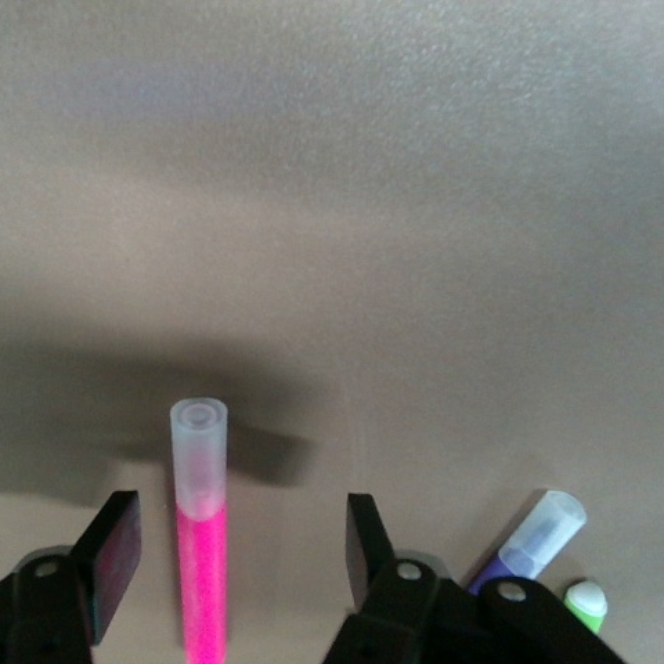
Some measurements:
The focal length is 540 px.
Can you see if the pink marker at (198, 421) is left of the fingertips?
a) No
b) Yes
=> b
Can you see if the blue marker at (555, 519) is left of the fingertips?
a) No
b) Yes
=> a
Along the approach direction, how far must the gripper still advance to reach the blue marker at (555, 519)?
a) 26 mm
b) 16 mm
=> a
